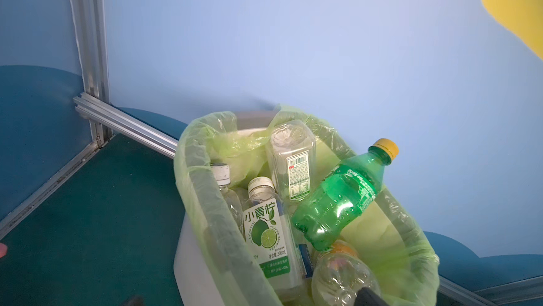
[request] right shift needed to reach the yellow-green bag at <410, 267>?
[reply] yep
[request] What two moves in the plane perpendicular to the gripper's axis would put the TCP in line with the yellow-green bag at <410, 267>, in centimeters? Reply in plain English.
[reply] It's 18.7 cm to the right and 10.0 cm down.
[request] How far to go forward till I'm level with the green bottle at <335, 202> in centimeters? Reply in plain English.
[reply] 15.3 cm forward.
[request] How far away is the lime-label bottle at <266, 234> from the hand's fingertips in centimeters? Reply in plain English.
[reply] I estimate 17.0 cm.
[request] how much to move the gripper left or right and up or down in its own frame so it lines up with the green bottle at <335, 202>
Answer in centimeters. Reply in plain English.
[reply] In the gripper's own frame, pointing the fingers straight at the green bottle at <335, 202> calls for a shift of 11.2 cm to the right and 5.1 cm down.
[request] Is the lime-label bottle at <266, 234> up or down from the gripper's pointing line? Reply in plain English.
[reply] It's down.
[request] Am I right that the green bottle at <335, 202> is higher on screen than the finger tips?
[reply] Yep.
